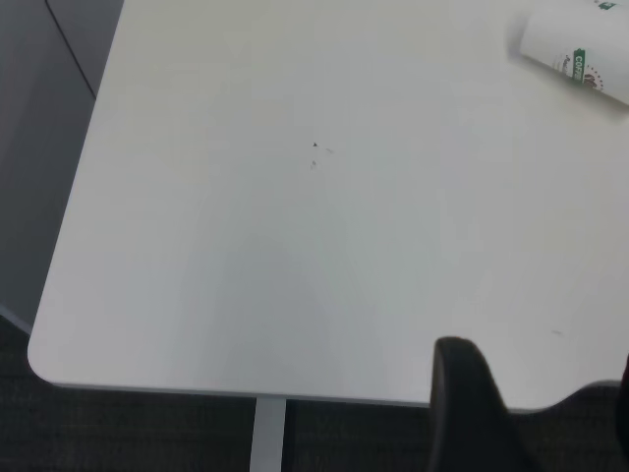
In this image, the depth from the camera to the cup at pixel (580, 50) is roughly 0.56 m.
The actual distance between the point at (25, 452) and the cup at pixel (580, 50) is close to 1.30 m.
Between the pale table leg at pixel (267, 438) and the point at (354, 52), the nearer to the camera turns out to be the point at (354, 52).
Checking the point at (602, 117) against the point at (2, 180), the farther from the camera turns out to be the point at (2, 180).
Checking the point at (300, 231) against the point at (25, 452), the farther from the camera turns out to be the point at (25, 452).
